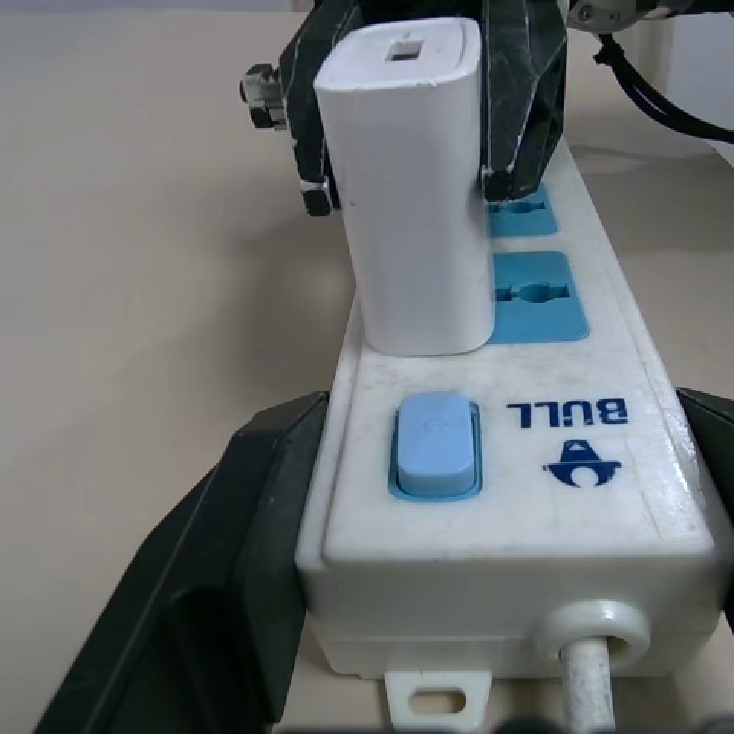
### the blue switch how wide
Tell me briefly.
The physical width of the blue switch comes out to 12 mm.

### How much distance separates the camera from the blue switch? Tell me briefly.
The blue switch lies at roughly 84 mm from the camera.

